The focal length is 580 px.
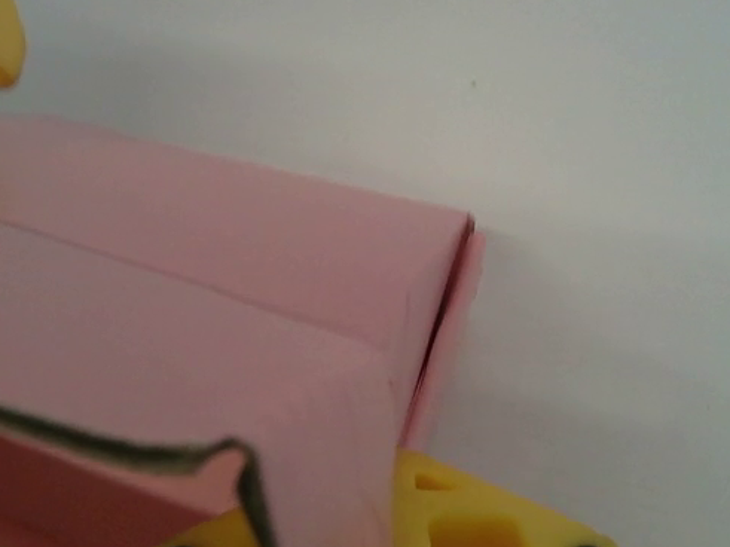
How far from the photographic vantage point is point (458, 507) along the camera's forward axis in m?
0.074

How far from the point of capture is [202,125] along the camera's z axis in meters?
0.245

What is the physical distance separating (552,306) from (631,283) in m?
0.029

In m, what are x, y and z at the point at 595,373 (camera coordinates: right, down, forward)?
(0.067, 0.029, 0.168)

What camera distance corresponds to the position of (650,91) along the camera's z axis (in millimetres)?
251

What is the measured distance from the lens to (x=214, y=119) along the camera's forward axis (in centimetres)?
24.7

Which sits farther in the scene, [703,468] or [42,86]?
[42,86]

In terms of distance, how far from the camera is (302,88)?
26.0 cm

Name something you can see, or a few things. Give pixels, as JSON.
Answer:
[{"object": "paper box", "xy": [198, 275]}]

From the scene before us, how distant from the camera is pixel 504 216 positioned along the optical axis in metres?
0.208

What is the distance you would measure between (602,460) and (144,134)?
209 mm

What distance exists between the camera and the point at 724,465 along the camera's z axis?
0.150 meters

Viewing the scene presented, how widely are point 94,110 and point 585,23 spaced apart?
0.239m

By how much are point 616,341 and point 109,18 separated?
291mm

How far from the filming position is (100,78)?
0.270 metres

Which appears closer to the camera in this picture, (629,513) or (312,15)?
(629,513)

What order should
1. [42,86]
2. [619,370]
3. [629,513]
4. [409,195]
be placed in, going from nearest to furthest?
[629,513] < [619,370] < [409,195] < [42,86]

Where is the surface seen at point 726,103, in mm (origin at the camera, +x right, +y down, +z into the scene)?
(156, -74, 244)
